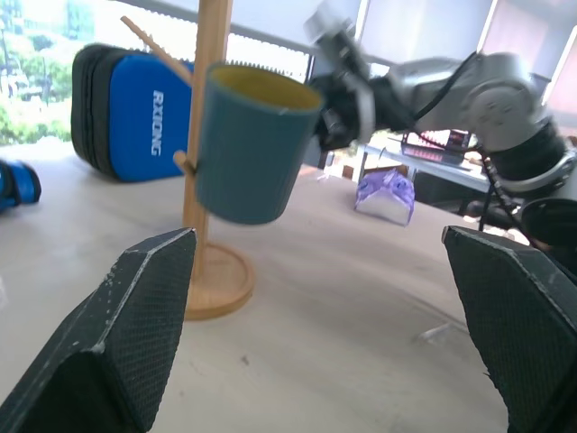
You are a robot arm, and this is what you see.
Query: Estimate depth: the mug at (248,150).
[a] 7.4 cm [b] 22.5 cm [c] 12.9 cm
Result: [b]
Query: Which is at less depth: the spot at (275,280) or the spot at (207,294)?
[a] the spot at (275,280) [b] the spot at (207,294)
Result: [b]
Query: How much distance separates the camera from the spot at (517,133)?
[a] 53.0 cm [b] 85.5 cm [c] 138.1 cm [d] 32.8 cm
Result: [d]
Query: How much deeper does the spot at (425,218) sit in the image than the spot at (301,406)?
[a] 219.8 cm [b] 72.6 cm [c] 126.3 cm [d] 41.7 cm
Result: [d]
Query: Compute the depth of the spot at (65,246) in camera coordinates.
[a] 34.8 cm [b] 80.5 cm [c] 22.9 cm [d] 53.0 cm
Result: [a]
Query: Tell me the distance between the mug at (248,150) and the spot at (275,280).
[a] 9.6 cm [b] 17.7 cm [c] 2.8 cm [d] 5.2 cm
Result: [b]
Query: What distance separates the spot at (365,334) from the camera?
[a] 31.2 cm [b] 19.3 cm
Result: [a]
